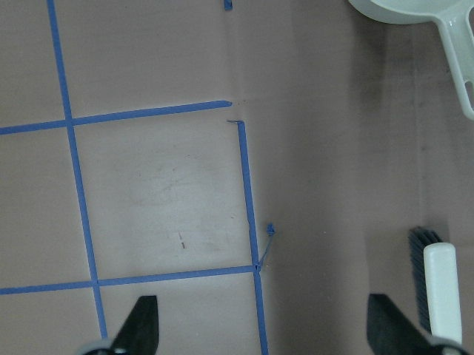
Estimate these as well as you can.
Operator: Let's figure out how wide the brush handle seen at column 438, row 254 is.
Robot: 3.9 cm
